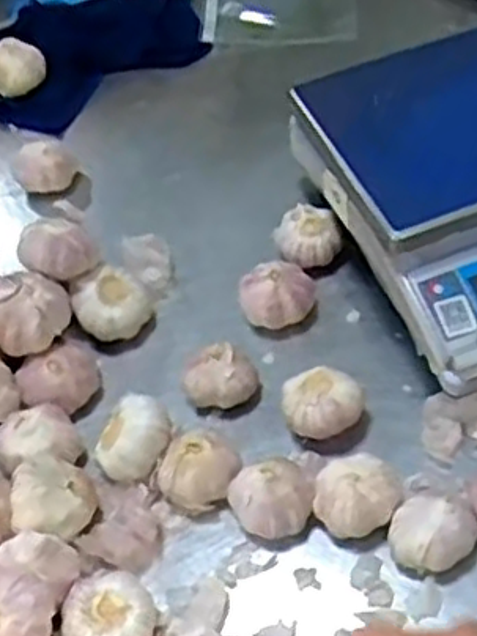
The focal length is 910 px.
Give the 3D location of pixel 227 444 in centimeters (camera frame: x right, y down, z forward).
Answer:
(-0.8, 9.2, 65.1)

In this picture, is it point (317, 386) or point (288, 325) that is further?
point (288, 325)

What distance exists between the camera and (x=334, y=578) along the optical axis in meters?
0.592

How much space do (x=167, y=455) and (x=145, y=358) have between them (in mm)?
141

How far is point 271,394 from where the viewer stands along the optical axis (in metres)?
0.709

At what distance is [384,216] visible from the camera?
0.667 metres

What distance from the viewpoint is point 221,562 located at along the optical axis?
1.997 feet

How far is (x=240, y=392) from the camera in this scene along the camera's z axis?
2.257 ft

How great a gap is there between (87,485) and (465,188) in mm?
377

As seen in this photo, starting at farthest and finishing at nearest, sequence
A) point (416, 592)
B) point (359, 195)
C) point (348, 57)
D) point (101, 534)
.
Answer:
point (348, 57), point (359, 195), point (101, 534), point (416, 592)

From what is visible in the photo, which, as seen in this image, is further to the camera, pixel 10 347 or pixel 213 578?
pixel 10 347

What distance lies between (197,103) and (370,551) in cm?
56.6

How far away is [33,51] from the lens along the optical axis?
1008 mm

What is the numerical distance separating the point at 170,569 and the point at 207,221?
35.6 centimetres

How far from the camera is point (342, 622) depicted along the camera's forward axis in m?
0.567

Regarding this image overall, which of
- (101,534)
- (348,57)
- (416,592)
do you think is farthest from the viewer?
(348,57)

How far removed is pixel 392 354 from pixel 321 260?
116 millimetres

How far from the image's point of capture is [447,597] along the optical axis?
0.566m

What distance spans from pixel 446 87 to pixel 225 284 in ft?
0.885

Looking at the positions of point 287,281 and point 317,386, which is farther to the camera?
point 287,281

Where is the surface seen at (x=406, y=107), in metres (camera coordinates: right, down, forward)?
(0.143, -0.176, 0.772)

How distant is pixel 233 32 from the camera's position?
1065mm

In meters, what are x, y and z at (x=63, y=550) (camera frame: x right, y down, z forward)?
(-0.115, 0.153, 0.598)
